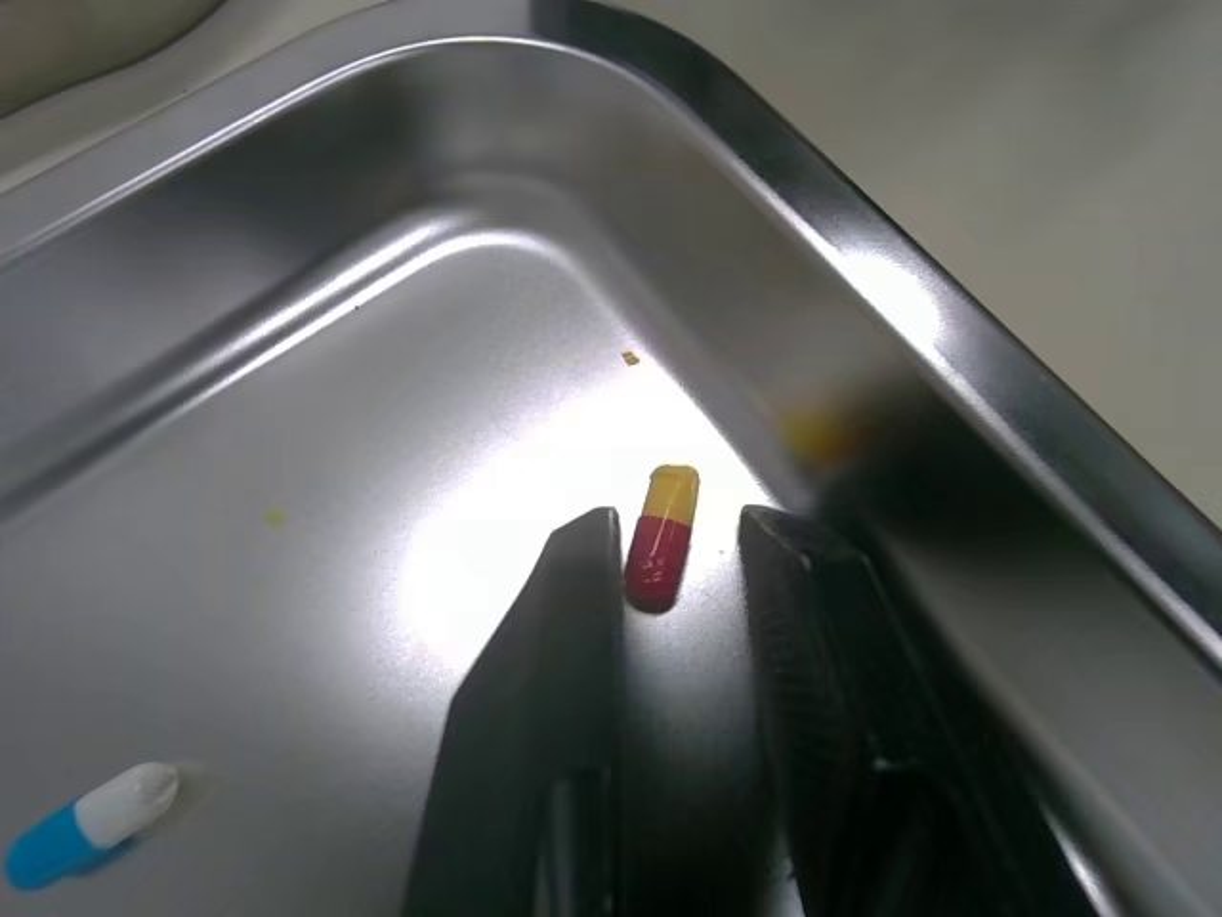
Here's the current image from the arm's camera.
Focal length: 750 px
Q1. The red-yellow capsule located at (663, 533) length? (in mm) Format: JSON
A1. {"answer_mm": 20}

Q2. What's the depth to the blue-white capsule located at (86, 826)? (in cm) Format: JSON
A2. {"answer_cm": 8.9}

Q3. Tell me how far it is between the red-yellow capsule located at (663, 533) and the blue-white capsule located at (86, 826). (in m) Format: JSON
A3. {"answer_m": 0.078}

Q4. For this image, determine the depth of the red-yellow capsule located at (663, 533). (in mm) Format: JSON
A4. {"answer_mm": 97}

